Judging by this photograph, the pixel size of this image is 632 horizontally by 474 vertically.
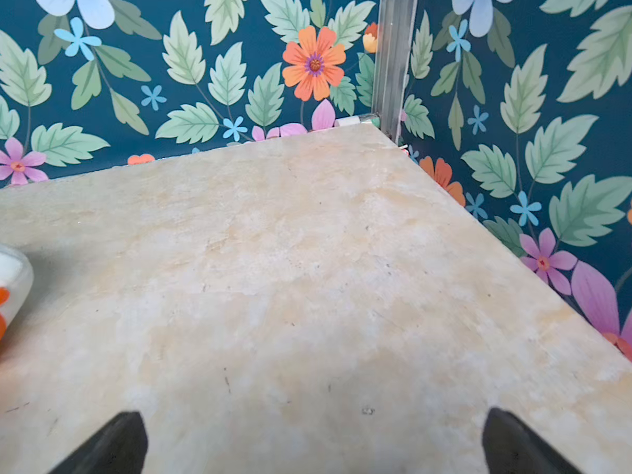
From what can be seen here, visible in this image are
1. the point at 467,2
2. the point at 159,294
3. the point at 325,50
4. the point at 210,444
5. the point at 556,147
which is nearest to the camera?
the point at 210,444

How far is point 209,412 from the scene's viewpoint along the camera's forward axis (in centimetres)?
20.4

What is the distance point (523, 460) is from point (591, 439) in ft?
0.553

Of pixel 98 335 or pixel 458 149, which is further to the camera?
pixel 458 149

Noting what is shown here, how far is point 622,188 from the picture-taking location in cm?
26.3

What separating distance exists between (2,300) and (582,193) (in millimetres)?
420

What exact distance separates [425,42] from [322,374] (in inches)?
14.94

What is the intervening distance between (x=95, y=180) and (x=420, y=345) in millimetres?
384

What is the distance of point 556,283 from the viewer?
1.061ft

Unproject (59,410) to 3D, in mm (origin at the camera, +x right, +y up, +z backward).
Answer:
(-152, -96, -203)

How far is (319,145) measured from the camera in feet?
1.496

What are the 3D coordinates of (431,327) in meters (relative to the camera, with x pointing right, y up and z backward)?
(0.081, -0.059, -0.252)

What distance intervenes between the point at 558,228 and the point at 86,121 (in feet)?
1.638

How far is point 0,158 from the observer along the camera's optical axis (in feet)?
1.266

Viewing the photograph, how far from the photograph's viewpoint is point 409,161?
0.425 meters

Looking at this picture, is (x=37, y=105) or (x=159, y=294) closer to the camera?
(x=159, y=294)

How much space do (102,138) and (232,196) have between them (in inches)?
7.45

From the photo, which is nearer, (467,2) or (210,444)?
(210,444)

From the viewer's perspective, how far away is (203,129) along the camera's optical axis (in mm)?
454

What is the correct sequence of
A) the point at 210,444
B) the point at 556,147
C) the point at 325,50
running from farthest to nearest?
the point at 325,50
the point at 556,147
the point at 210,444

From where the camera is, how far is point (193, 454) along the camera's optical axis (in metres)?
0.188

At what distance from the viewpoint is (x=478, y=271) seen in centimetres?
29.3

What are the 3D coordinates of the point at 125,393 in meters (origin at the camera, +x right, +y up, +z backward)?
(-0.117, -0.089, -0.211)
